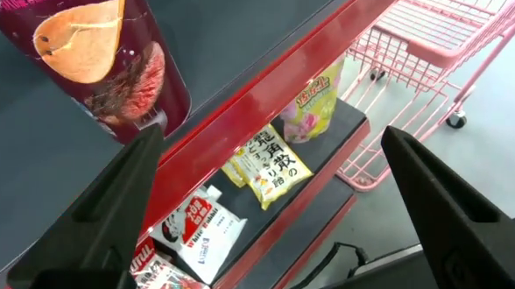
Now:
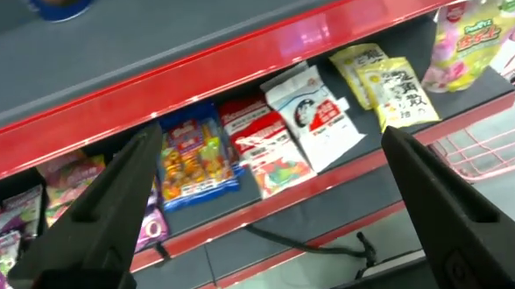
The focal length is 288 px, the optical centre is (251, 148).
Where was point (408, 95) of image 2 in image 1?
[275, 159]
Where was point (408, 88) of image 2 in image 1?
[273, 149]
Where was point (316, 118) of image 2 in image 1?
[188, 224]
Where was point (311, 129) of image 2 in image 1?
[185, 240]
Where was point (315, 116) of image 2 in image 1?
[186, 222]
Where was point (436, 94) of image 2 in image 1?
[301, 144]
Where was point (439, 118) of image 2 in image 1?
[311, 172]
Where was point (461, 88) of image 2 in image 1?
[321, 132]
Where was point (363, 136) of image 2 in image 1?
[243, 222]
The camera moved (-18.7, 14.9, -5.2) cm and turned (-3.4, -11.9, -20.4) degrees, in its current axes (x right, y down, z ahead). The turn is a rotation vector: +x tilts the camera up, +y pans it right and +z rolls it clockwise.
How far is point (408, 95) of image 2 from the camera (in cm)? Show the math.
Same point in image 1: (275, 159)
Lens distortion: small
Without the rotation = (275, 159) rotated by (3.4, 11.9, 20.4) degrees = (333, 161)
Parallax in x = 333 − 408 = -75 px
Pixels from centre = 333 − 251 = 82 px
Depth = (focal length × move right − pixels from centre × move ahead) ÷ parallax = (288 × (-18.7) − 82 × (-5.2)) ÷ (-75) = (-5385.6 − (-426.4)) ÷ (-75) = -4959.2 ÷ (-75) = 66.1 cm
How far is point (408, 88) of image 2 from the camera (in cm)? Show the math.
Same point in image 1: (273, 149)
Lens distortion: small
Without the rotation = (273, 149) rotated by (3.4, 11.9, 20.4) degrees = (335, 151)
Parallax in x = 335 − 408 = -73 px
Pixels from centre = 335 − 251 = 84 px
Depth = (focal length × move right − pixels from centre × move ahead) ÷ parallax = (288 × (-18.7) − 84 × (-5.2)) ÷ (-73) = (-5385.6 − (-436.8)) ÷ (-73) = -4948.8 ÷ (-73) = 67.8 cm
